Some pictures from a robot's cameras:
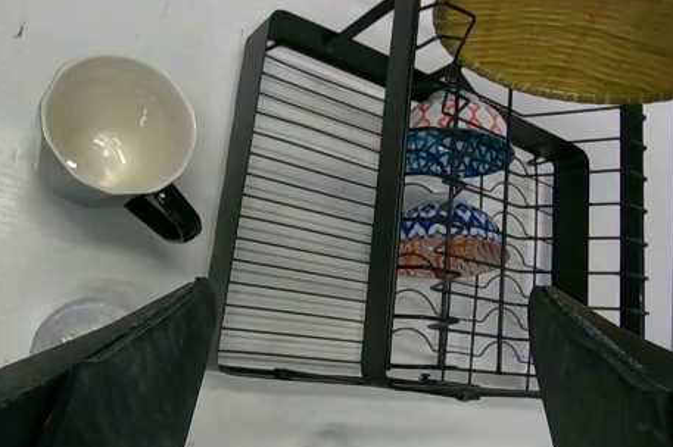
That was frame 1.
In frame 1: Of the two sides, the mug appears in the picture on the left.
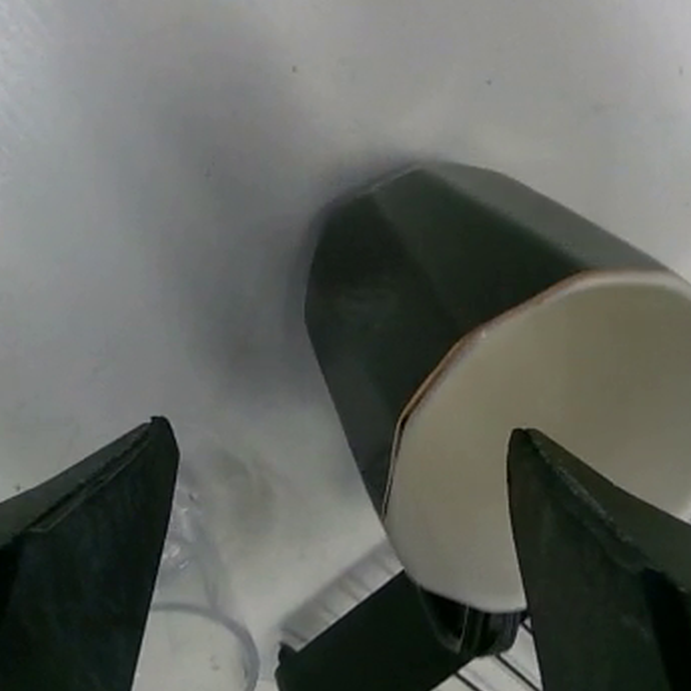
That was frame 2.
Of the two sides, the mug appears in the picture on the right.
